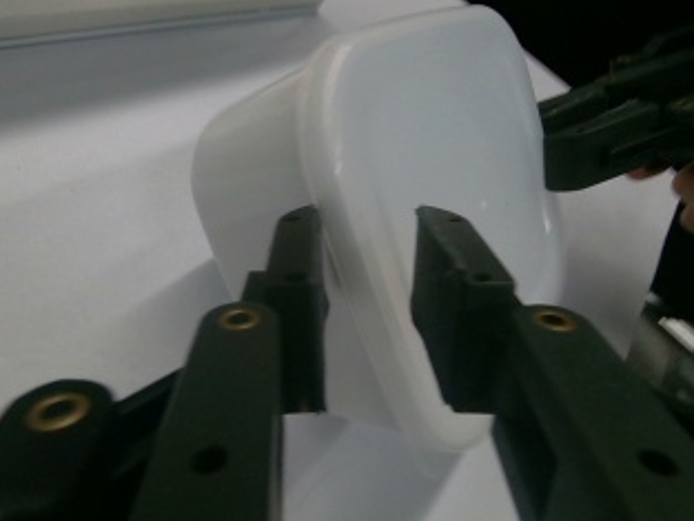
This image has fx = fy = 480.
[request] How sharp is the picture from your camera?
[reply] Slightly blurry and grainy
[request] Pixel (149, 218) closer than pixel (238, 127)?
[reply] No
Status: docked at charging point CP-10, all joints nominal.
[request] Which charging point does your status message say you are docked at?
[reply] CP-10
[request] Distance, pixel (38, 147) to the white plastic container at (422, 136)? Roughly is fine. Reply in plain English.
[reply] Roughly 6 inches in a straight line.
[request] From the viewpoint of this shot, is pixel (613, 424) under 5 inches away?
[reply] Yes
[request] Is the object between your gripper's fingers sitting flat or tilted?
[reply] Tilted
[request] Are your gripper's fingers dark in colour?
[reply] Yes, they are dark
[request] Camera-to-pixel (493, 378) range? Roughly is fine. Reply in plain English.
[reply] Close to 3 inches.
